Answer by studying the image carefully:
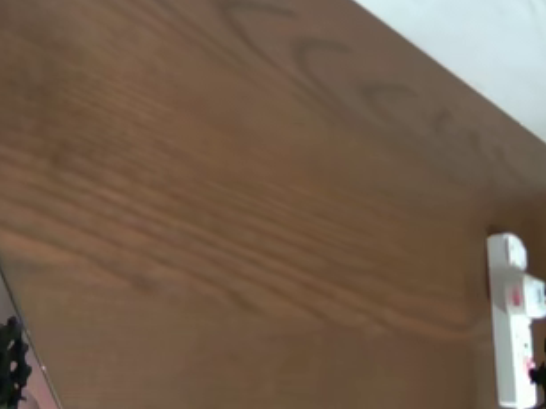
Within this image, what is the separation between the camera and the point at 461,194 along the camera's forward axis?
28.61 inches

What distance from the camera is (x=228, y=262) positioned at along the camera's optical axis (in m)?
0.45

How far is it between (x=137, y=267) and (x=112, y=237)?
27mm

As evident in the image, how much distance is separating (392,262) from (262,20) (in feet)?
0.90

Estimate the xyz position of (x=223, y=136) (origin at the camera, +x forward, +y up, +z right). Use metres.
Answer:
(0.467, 0.056, -0.040)

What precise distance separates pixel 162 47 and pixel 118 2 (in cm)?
4.5

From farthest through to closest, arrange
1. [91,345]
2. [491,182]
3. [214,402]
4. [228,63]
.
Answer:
[491,182] > [228,63] > [214,402] > [91,345]

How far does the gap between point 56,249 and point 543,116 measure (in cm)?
78.1

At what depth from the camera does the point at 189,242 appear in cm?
42.7

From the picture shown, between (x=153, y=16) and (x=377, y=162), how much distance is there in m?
0.28

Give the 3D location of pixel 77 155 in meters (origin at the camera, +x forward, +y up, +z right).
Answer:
(0.378, 0.032, -0.126)

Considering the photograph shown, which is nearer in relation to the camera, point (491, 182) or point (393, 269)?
point (393, 269)

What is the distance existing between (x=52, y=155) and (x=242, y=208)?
157 millimetres

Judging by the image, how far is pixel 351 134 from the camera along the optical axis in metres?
0.59

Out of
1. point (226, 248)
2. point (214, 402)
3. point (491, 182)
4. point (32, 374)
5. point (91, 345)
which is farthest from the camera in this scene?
point (491, 182)

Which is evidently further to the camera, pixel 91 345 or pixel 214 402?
pixel 214 402

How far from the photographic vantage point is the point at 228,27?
1.620 feet

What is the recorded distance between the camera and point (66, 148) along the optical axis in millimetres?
374

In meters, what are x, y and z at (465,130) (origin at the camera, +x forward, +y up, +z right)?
(0.765, 0.100, 0.260)

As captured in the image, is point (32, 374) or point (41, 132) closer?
point (32, 374)

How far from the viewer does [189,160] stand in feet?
1.45

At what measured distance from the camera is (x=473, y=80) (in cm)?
79.3

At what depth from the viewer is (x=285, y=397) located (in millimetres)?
464
